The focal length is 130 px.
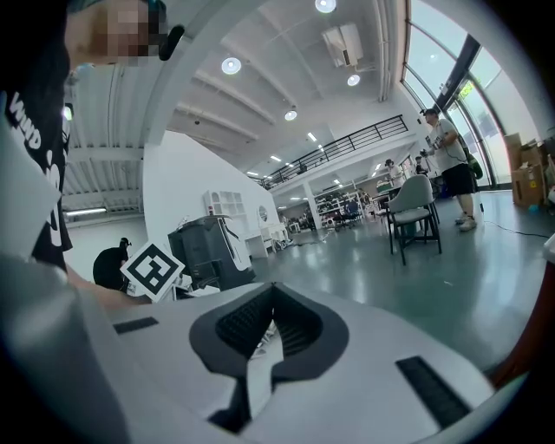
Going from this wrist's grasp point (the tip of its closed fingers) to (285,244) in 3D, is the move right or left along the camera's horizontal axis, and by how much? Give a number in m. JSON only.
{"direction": "right", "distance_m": 0.238}

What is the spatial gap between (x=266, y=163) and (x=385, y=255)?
26.688ft

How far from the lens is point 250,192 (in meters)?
3.925

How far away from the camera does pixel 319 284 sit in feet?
4.112

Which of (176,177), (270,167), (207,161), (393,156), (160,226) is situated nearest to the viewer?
(160,226)

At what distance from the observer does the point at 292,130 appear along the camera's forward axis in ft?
20.433

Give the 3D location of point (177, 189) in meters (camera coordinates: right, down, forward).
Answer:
(-1.891, -0.564, 2.089)

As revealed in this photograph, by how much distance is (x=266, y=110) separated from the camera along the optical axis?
5036mm

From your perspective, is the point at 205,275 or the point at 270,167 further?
the point at 270,167

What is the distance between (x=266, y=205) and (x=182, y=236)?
3262 mm

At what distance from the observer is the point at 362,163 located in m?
4.706

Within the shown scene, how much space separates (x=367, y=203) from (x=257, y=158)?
243.37 inches

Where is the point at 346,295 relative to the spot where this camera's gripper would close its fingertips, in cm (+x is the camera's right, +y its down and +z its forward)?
(57.7, 57.6, 81.5)

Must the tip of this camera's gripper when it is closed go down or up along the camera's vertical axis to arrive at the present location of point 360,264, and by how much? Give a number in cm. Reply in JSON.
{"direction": "down", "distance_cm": 47.9}

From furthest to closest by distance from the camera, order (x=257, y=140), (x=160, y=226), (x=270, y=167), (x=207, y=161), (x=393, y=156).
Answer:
1. (x=270, y=167)
2. (x=257, y=140)
3. (x=393, y=156)
4. (x=207, y=161)
5. (x=160, y=226)

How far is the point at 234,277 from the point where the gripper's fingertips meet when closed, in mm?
1583

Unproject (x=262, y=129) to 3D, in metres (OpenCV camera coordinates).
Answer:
(-0.807, -4.770, 6.143)

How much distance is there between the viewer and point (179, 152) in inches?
88.67

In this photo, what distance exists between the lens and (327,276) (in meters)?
1.356

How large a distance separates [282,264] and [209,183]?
242.5cm

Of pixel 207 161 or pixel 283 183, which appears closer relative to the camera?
pixel 207 161

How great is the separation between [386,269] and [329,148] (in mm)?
5661

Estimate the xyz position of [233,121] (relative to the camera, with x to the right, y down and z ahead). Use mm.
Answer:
(-2097, -4674, 5251)

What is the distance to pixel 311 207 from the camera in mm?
5657

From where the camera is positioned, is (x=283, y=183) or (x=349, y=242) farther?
(x=283, y=183)

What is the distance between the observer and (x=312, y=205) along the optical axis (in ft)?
18.454

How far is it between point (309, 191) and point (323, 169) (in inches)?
44.45
